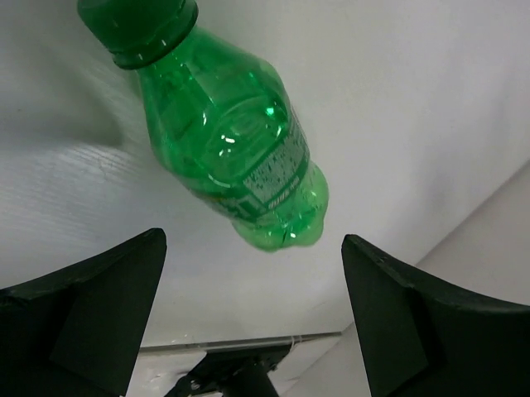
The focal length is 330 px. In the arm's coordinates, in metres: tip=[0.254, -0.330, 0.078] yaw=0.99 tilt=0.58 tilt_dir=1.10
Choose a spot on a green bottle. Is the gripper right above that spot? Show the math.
Green bottle: at (233, 141)
Spot straight below the gripper: (240, 222)
Gap right in the picture ~ -0.001 m
Gap up in the picture ~ 0.051 m
Picture right, in the arm's axes = (cos(yaw), sin(yaw)) = (cos(0.99), sin(0.99)) = (0.549, 0.836)
Picture up, in the arm's axes = (-sin(yaw), cos(yaw)) = (-0.836, 0.549)
Move = gap right * picture right + gap up * picture up = -0.001 * (0.549, 0.836) + 0.051 * (-0.836, 0.549) = (-0.043, 0.027) m
Goal = tip + move = (0.254, -0.330) + (-0.043, 0.027) = (0.211, -0.303) m
Distance to move = sqrt((-0.043)**2 + 0.027**2) = 0.051 m
Lined up (within 0.02 m)? 0.051 >= 0.02, so no
